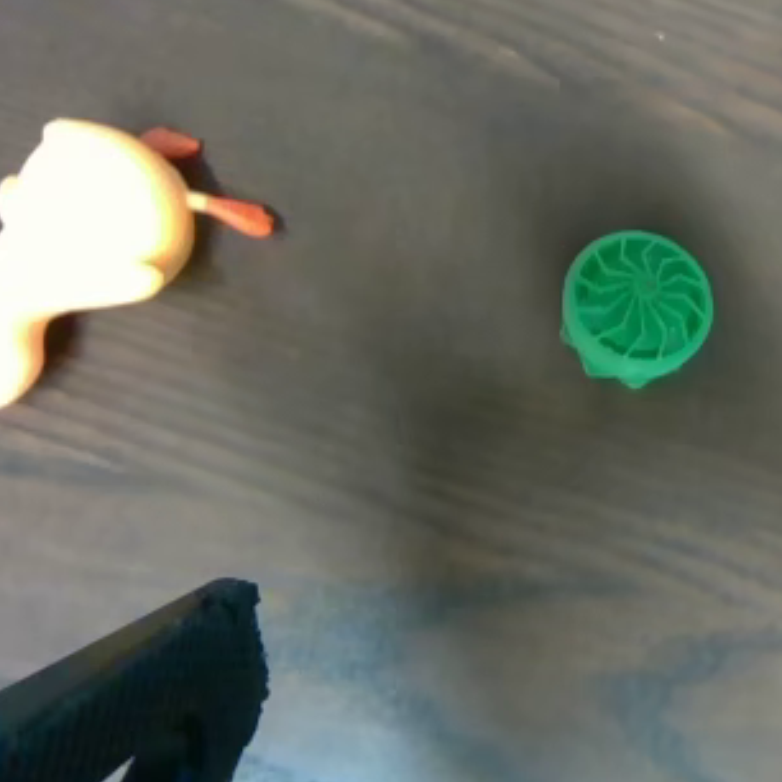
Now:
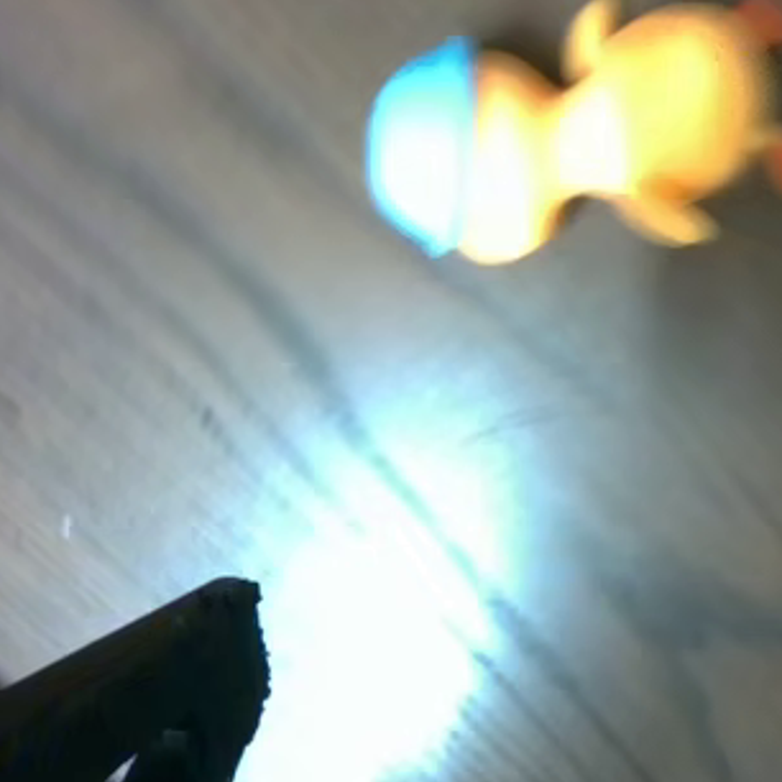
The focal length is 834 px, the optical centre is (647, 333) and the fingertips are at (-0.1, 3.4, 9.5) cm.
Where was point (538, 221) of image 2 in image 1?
[25, 352]
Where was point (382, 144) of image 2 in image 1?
out of view
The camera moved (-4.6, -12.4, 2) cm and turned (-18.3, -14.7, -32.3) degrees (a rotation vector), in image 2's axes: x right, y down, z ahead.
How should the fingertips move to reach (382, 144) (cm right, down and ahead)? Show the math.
Match in image 1: out of view, so can't triangulate
Depth ≈ 21.1 cm
Right of the camera = (x - centre x) * depth / focal length = (382 - 647) * 21.1 / 834 = -6.7 cm
Down from the camera = (y - centre y) * depth / focal length = (144 - 333) * 21.1 / 834 = -4.8 cm
Offset = (right, down, depth) - fingertips = (-6.7, -4.8, 21.1) - (-0.1, 3.4, 9.5) = (-6.6, -8.2, 11.6) cm
Between the fingers? no
